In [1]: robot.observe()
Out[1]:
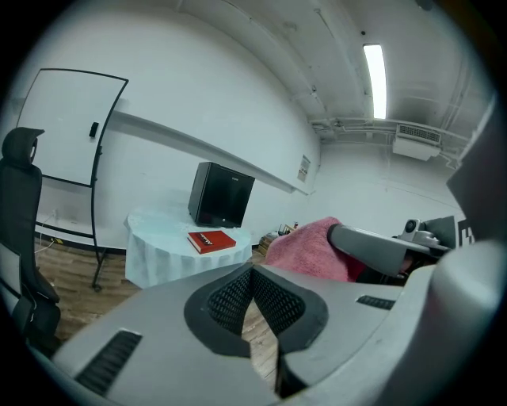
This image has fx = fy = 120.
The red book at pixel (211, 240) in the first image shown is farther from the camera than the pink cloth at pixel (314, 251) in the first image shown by 0.53 meters.
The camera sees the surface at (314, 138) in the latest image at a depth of 2.51 meters.
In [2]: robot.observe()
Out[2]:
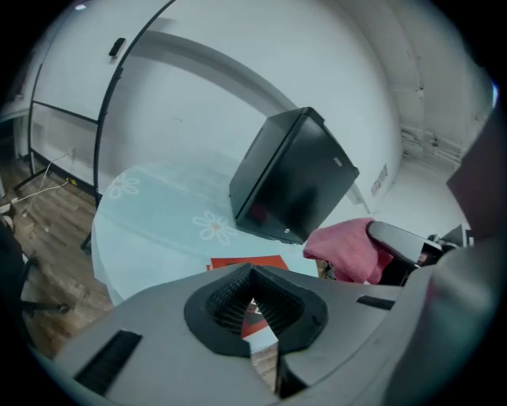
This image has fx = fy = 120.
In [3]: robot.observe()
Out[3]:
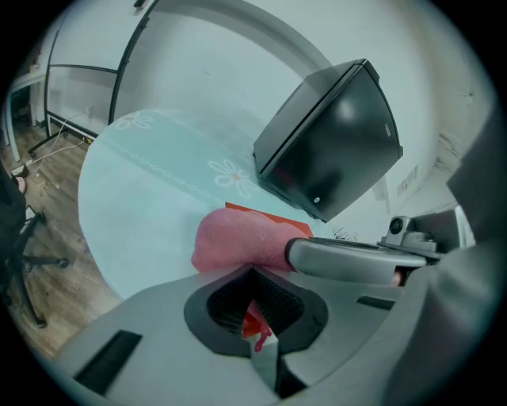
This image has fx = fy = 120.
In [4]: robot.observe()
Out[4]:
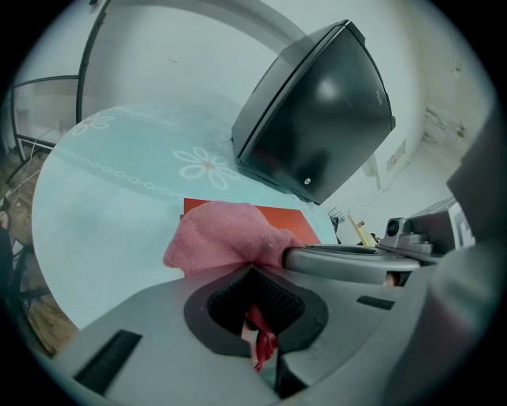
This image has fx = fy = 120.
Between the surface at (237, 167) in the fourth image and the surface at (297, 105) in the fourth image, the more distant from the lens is the surface at (237, 167) in the fourth image.
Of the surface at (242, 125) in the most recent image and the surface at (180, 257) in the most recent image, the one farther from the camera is the surface at (242, 125) in the most recent image.
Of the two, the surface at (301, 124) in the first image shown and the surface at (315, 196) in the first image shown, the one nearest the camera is the surface at (301, 124) in the first image shown.
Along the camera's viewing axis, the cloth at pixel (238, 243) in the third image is 0.11 meters out.
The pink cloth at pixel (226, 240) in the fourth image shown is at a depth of 0.11 meters.
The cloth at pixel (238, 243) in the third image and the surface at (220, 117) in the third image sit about 0.86 meters from each other.
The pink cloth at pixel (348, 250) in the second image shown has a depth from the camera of 0.12 meters.
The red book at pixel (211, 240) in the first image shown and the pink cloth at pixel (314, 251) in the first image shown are 0.62 meters apart.
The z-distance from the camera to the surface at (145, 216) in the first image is 0.65 meters.
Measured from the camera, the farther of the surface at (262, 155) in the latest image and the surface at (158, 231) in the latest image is the surface at (262, 155) in the latest image.
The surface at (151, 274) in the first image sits 0.43 meters from the camera.
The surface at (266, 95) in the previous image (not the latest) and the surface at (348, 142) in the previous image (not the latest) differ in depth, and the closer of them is the surface at (348, 142) in the previous image (not the latest).
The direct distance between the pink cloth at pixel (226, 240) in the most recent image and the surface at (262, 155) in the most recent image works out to 0.23 meters.
